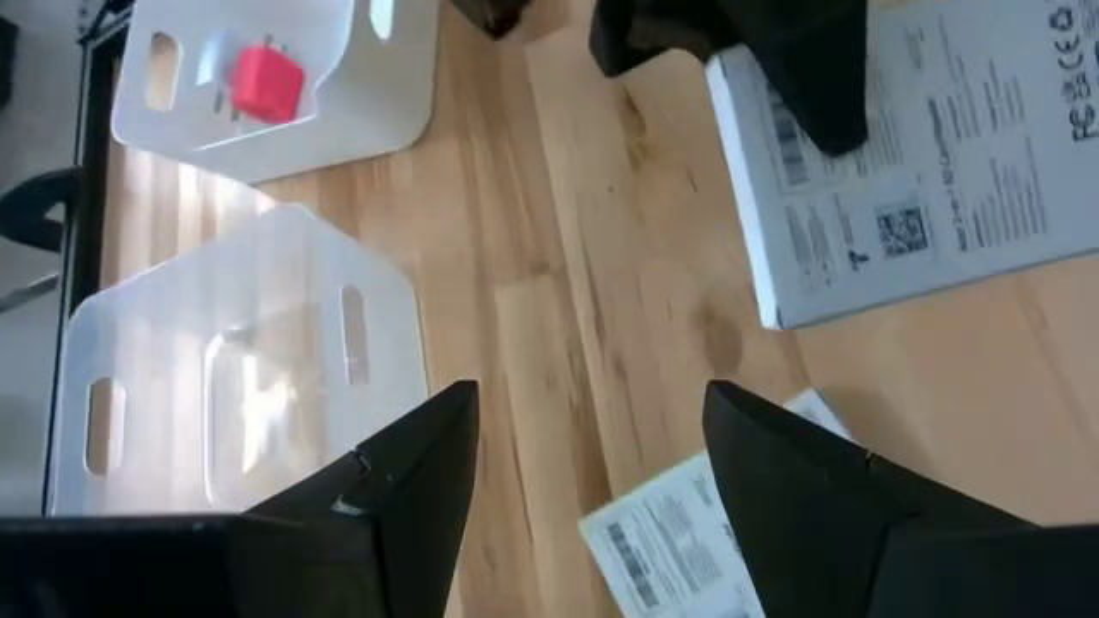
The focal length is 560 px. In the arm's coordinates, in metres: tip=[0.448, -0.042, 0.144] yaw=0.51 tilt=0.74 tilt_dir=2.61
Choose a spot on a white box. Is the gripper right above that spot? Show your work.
White box: pixel (959, 203)
Where the gripper would land: (724, 442)
Gap right in the picture ≈ 0.080 m
Gap up in the picture ≈ 0.056 m
Picture right, in the arm's axes = (cos(yaw), sin(yaw)) = (cos(0.51), sin(0.51)) = (0.873, 0.488)
Picture up, in the arm's axes = (-sin(yaw), cos(yaw)) = (-0.488, 0.873)
Move = gap right × picture right + gap up × picture up = 0.080 × (0.873, 0.488) + 0.056 × (-0.488, 0.873) = (0.043, 0.088) m
Target = tip + move = (0.448, -0.042) + (0.043, 0.088) = (0.491, 0.046) m
Distance to move = √(0.043² + 0.088²) = 0.098 m
Lined up (within 0.02 m)? 0.098 ≥ 0.02, so no
